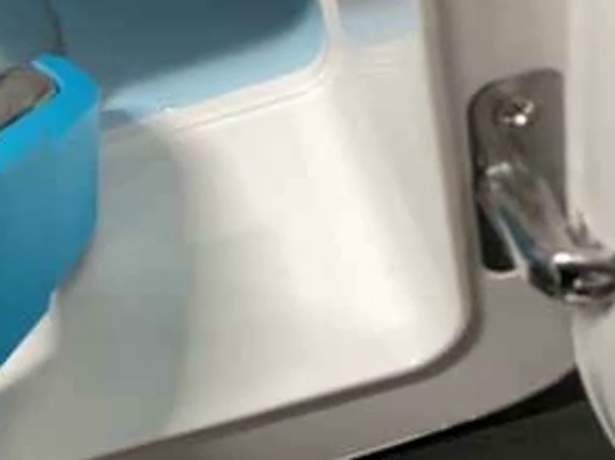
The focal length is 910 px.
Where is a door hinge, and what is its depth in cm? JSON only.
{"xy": [517, 113], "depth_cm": 11.1}
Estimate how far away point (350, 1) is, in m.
0.158
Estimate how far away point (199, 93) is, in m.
0.210
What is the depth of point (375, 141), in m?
0.173
